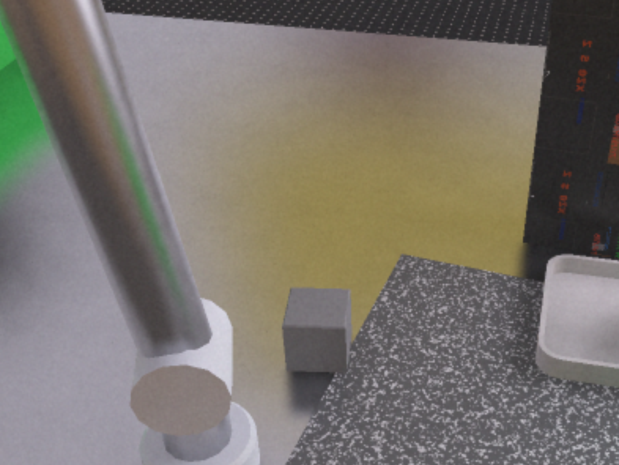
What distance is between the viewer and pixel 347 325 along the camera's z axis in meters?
0.70

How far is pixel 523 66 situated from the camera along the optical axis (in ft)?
3.98

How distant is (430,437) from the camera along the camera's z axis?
2.120 feet

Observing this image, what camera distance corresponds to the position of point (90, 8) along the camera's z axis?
42.8 centimetres

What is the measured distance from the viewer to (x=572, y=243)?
834 millimetres

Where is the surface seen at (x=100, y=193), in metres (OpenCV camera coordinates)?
(-0.114, -0.021, 0.471)

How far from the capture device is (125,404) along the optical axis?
2.291 ft

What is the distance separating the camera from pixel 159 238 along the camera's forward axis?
49.9 centimetres

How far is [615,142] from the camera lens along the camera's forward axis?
0.76 m

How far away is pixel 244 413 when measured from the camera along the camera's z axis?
0.63m
